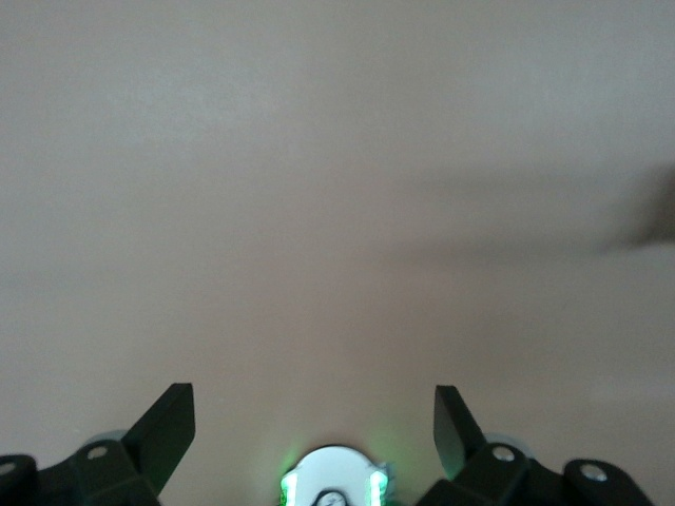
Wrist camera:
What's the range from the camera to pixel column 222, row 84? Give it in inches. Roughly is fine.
22 inches

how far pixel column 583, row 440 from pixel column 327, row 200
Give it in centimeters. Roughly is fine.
59 centimeters

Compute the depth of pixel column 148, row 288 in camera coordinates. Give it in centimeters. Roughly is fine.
64 centimeters

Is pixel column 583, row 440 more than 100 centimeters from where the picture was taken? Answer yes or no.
no

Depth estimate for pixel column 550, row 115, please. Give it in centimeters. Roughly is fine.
55 centimeters

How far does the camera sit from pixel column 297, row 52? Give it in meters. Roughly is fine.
0.54 meters

